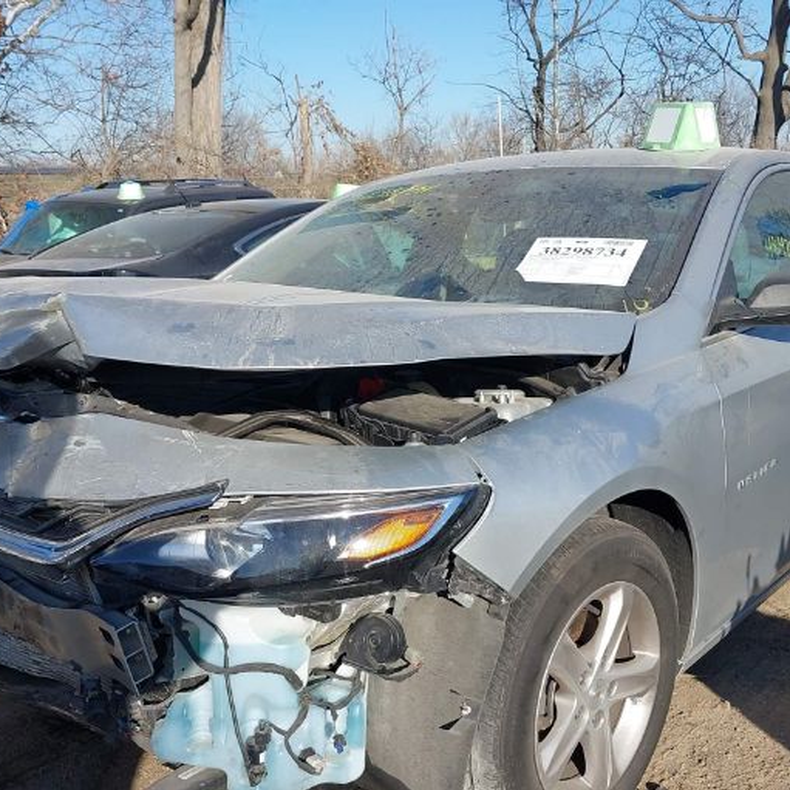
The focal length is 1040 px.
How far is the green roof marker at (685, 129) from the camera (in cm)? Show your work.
Edge pixels: (640, 142), (721, 142)
True size parallel to the image plane: about 29.3 cm
Size in the image = 721 - 640 = 81 px
Depth = focal length * true size / size in the image = 1040 * 29.3 / 81 = 376.2 cm
